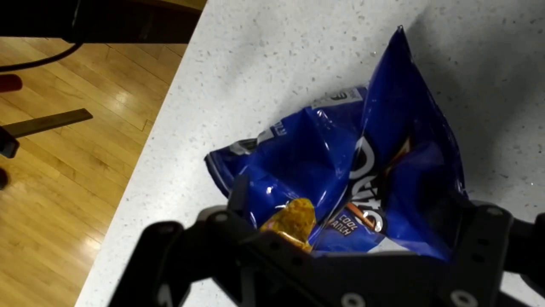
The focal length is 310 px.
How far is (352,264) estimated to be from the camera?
0.305 feet

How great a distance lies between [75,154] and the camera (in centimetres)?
138.9

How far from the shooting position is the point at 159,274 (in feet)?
0.287

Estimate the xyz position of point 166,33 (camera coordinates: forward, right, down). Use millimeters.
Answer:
(711, -247, -275)

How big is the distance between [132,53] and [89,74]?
0.221 meters

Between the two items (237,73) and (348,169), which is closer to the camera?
(348,169)

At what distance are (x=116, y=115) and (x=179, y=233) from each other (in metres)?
1.341

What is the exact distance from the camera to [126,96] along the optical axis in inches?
49.08

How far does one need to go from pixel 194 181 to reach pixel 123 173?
1270 mm

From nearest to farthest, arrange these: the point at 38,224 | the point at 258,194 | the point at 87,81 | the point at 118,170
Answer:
the point at 258,194 → the point at 87,81 → the point at 118,170 → the point at 38,224

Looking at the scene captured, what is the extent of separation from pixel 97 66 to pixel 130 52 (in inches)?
6.52

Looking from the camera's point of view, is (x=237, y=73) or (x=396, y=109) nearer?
(x=396, y=109)

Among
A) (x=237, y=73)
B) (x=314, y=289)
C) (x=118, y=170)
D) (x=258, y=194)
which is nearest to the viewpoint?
(x=314, y=289)

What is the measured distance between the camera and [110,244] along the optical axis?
28.5 centimetres

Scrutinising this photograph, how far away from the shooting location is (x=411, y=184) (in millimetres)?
162

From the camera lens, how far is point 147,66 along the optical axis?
119.0 cm

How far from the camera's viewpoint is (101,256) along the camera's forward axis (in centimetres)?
29.2

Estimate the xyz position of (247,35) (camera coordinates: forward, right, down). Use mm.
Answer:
(202, -17, -77)

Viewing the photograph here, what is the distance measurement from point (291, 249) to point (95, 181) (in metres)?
1.555

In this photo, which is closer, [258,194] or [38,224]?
[258,194]

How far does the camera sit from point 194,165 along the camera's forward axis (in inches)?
9.50

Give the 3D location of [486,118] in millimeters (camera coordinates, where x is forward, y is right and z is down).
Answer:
(190, 129, -22)

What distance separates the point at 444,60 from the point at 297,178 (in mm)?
111
